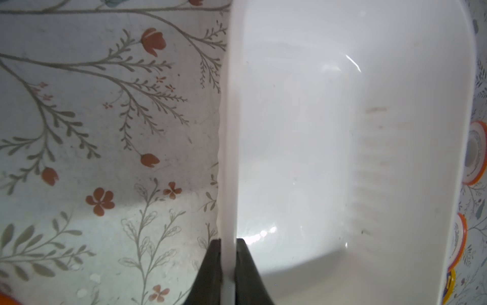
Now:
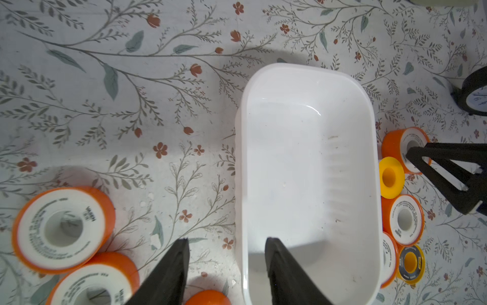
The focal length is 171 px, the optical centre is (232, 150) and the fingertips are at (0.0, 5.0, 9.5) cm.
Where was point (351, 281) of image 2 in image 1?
out of view
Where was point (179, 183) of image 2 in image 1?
[143, 249]
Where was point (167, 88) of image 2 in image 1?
[97, 82]
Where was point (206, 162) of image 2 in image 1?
[186, 208]
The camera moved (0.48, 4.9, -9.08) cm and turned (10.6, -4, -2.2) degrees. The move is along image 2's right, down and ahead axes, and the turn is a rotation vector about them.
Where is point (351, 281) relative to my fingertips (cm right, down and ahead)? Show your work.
Match in image 1: out of view, so can't triangulate
Estimated depth ≈ 20.0 cm
Right of the camera ≈ 14.0 cm
Down from the camera ≈ 14.3 cm
From the fingertips = (right, down, depth) − fingertips = (14.0, 14.3, 20.0) − (0.0, 5.0, 9.5) = (14.0, 9.3, 10.5) cm
Between the fingers? no
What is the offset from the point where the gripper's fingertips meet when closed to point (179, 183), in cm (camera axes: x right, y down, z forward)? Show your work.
Match in image 1: (143, 249)
Lens distortion: small
With the camera's turn undone = (143, 249) rotated by (-10.6, 4, 2.2) degrees = (142, 288)
Shift in y = 288 − 183 = 105 px
Pixels from centre = 288 − 150 = 138 px
Depth = (focal length × move down − pixels from centre × move ahead) ÷ shift = (171 × 4.9 − 138 × (-9.08)) ÷ 105 = (837.9 − (-1253.04)) ÷ 105 = 2090.94 ÷ 105 = 19.9 cm
Right of the camera ≈ -6.1 cm
Down from the camera ≈ 3.6 cm
From the fingertips = (right, down, depth) − fingertips = (-6.1, 3.6, 19.9) − (0.0, 5.0, 9.5) = (-6.1, -1.4, 10.4) cm
Between the fingers? no
